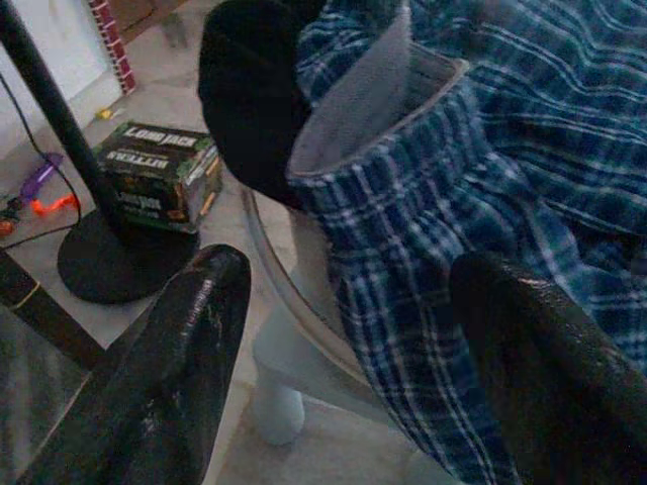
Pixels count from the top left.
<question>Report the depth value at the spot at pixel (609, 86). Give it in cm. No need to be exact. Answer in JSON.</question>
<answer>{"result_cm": 15}</answer>
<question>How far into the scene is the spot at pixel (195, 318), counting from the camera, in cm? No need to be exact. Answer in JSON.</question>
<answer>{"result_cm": 7}</answer>
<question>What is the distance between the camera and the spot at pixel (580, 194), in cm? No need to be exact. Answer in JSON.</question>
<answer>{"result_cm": 14}</answer>
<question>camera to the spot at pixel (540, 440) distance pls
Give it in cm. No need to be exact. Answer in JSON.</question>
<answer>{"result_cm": 6}</answer>
